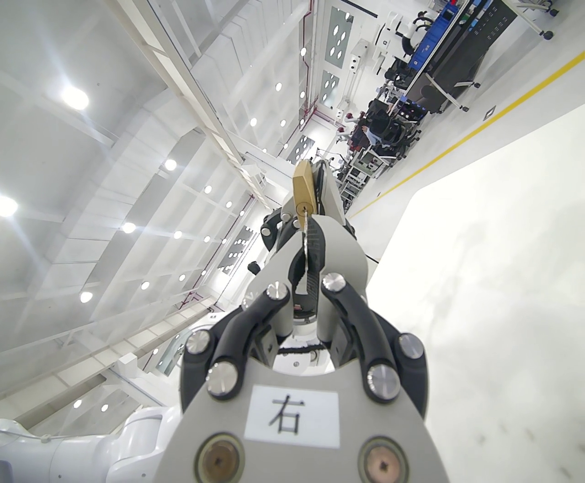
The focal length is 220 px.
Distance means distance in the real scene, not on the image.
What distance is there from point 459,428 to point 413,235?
1.146ft

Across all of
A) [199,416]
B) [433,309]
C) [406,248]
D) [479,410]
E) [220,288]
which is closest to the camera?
[199,416]

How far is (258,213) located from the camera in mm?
6742

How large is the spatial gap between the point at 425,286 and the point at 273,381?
1.134 ft

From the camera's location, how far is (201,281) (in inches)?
249.84

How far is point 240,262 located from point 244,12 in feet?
18.266

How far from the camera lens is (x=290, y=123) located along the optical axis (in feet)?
21.546

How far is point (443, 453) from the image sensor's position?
0.568 feet

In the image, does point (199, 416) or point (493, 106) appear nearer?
point (199, 416)

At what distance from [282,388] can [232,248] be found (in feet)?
22.304

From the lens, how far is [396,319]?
0.363 m

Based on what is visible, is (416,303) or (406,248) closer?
(416,303)

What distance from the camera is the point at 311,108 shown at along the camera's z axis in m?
6.449

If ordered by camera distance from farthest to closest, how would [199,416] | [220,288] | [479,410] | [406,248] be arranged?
[220,288] → [406,248] → [479,410] → [199,416]

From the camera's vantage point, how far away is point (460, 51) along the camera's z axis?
1990 mm

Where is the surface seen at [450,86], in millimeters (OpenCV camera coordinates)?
(1692, -1552, 2359)

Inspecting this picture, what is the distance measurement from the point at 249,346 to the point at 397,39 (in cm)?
414.6

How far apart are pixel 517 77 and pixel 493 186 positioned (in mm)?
2322

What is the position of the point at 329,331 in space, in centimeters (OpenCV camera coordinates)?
(1.3, 4.2, 8.6)

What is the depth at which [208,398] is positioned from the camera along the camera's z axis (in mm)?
59

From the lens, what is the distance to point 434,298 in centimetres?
30.3

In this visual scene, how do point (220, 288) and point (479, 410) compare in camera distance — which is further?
point (220, 288)

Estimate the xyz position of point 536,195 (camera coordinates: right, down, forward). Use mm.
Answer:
(261, -33, 226)
